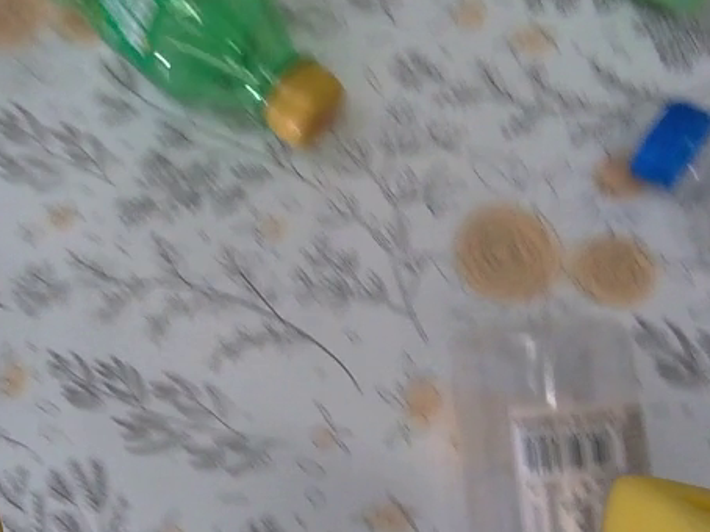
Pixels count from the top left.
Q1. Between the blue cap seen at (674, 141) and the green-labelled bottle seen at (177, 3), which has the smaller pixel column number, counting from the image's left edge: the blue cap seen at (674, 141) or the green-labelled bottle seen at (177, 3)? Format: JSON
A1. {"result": "the green-labelled bottle"}

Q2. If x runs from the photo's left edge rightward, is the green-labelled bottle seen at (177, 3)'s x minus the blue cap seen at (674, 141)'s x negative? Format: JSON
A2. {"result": "yes"}

